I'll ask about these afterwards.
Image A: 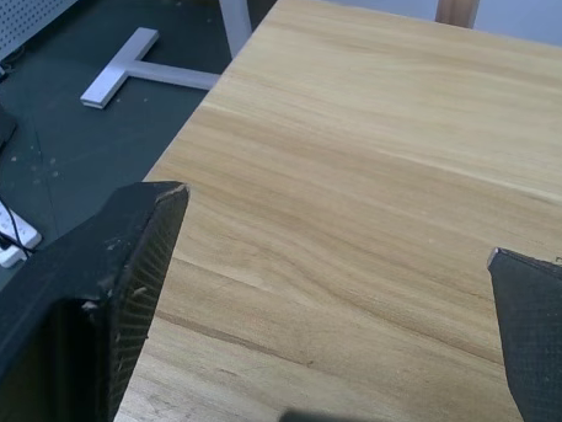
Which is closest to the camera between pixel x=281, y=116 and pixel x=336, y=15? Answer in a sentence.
Depth-wise, of pixel x=281, y=116 and pixel x=336, y=15, the nearer is pixel x=281, y=116.
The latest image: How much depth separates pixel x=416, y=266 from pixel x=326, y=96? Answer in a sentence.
Compared with pixel x=416, y=266, pixel x=326, y=96 is farther from the lens by 8.2 centimetres.
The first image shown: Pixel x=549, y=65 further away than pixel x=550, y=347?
yes
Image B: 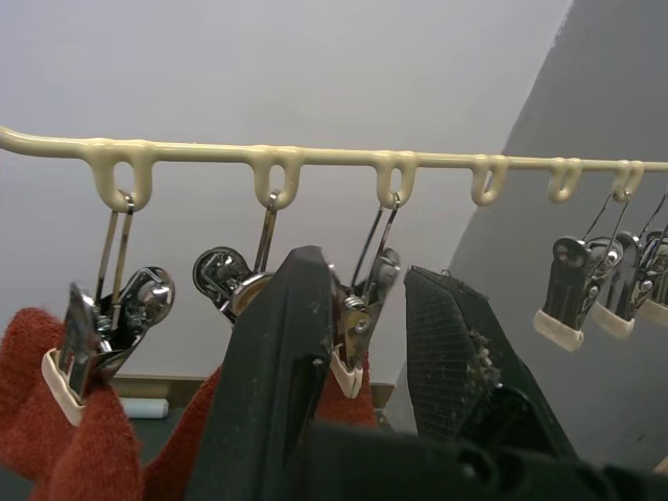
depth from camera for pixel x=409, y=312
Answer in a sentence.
From where the picture was taken, pixel x=409, y=312 is about 9.9 centimetres away.
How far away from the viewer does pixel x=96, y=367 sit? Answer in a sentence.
In this image, the depth of pixel x=96, y=367 is roughly 11.0 centimetres.
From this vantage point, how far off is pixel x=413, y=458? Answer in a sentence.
The camera sees pixel x=413, y=458 at a depth of 5.2 centimetres.
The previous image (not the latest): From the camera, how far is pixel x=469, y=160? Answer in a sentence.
Relative to the camera, pixel x=469, y=160 sits at a depth of 23.7 centimetres.
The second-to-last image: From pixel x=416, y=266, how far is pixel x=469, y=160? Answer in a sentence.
The Euclidean distance from pixel x=416, y=266 to pixel x=469, y=160 measures 6.8 centimetres.
